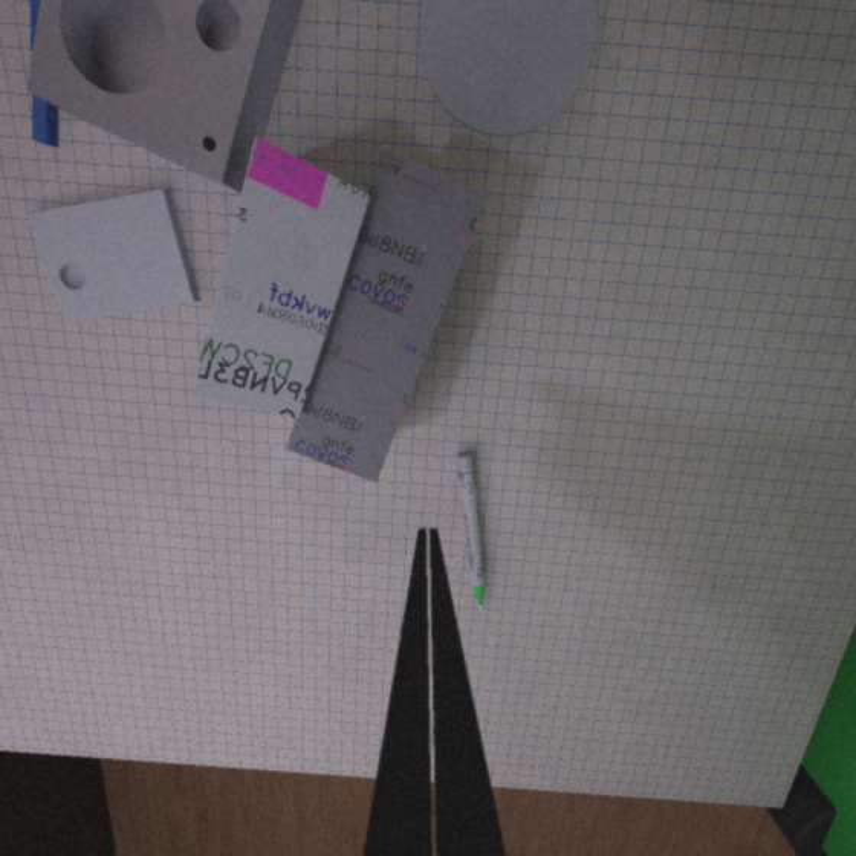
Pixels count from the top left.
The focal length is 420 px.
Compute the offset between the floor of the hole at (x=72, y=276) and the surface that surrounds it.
about 5 mm
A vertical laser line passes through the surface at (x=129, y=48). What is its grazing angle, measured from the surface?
about 90°
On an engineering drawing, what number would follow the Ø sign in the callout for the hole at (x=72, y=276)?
about 16 mm
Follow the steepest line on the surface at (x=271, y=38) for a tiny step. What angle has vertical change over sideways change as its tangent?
about 90°
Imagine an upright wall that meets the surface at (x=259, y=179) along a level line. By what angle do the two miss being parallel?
about 65°
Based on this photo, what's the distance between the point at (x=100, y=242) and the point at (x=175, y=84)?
about 102 mm
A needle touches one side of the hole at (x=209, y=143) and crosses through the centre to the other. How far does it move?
about 7 mm
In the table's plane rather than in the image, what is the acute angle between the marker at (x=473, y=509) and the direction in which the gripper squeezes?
about 84°
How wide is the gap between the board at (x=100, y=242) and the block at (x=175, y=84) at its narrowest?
about 16 mm
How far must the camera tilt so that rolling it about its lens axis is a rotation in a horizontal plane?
about 15°
